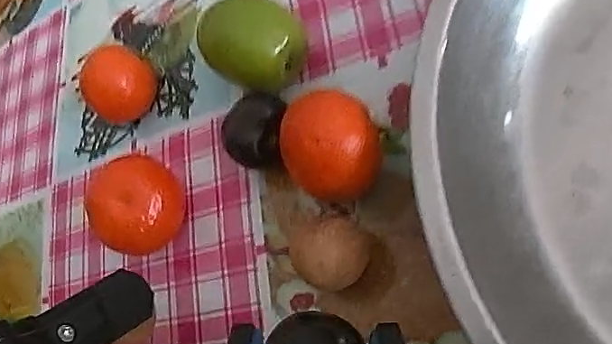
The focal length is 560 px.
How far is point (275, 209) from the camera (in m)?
0.211
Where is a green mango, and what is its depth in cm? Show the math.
Location: (248, 40)
Edges: (233, 82), (271, 0)
Size in pixels = √((271 − 233)² + (82 − 0)²) = 90 px
Real size ≈ 3.5 cm
Distance from the camera = focal length × real size ÷ size in pixels = 560 × 3.5 ÷ 90 = 21.8 cm
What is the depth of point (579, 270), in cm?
15.5
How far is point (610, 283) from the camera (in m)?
0.149
